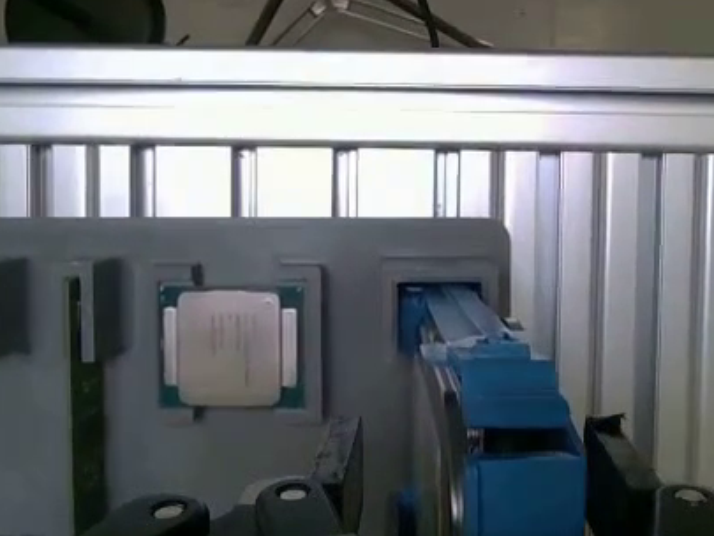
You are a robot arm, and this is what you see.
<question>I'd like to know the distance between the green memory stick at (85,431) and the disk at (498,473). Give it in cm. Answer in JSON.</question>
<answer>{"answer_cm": 19.4}</answer>
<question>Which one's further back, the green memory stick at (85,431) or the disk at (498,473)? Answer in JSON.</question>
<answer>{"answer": "green memory stick"}</answer>
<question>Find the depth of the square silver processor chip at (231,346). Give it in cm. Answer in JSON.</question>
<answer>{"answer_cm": 26.2}</answer>
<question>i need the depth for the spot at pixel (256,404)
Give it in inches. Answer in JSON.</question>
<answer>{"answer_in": 10.4}</answer>
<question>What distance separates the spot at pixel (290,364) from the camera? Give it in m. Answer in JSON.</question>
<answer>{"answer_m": 0.263}</answer>
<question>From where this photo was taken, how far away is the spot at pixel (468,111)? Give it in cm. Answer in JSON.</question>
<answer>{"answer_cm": 27.5}</answer>
